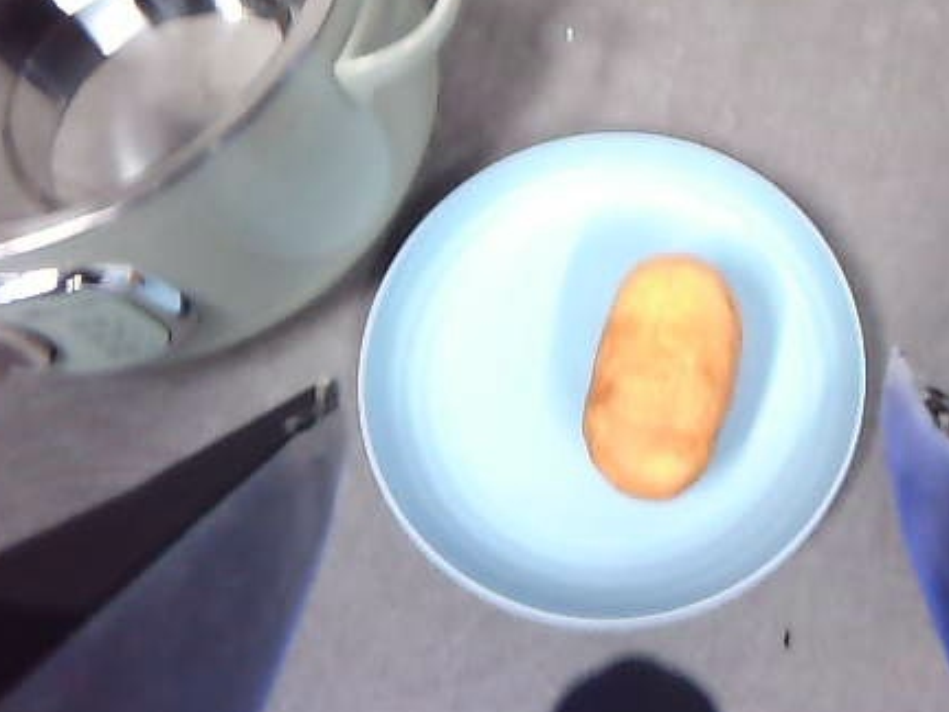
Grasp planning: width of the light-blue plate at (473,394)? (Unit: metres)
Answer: 0.199 metres
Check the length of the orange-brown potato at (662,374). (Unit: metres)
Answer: 0.088 metres
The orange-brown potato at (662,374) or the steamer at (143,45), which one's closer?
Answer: the orange-brown potato
